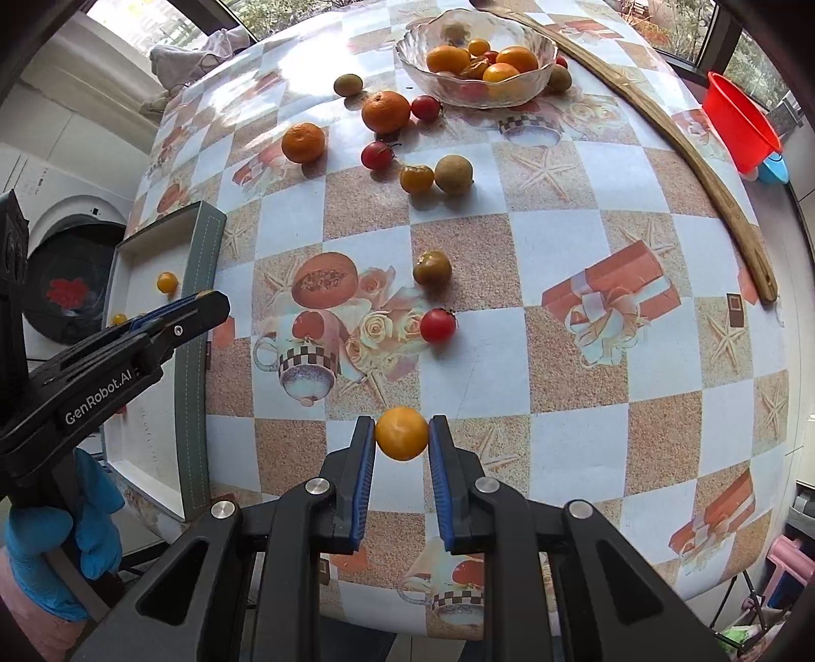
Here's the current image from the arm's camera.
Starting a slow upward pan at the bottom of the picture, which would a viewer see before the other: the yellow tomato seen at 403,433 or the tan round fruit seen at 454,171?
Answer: The yellow tomato
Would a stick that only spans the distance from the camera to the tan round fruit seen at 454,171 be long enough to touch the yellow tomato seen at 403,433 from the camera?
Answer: Yes
